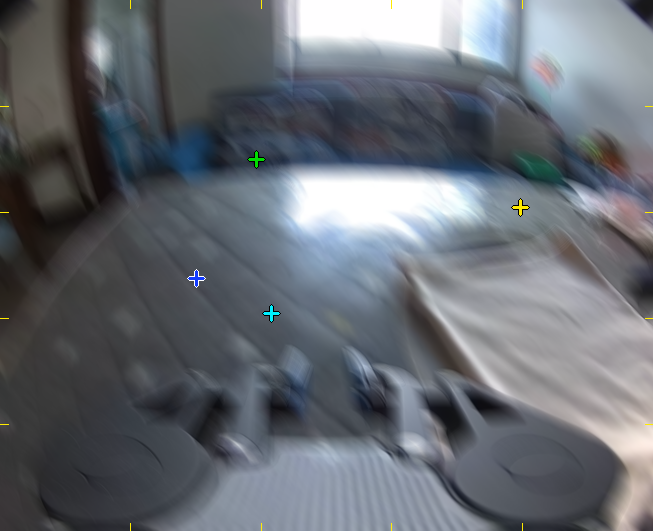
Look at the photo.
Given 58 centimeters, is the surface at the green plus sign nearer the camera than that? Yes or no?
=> no
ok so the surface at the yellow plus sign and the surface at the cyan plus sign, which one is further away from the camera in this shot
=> the surface at the yellow plus sign
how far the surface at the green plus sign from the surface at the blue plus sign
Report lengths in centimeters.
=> about 126.5 centimeters
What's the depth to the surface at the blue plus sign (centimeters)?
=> about 29.3 centimeters
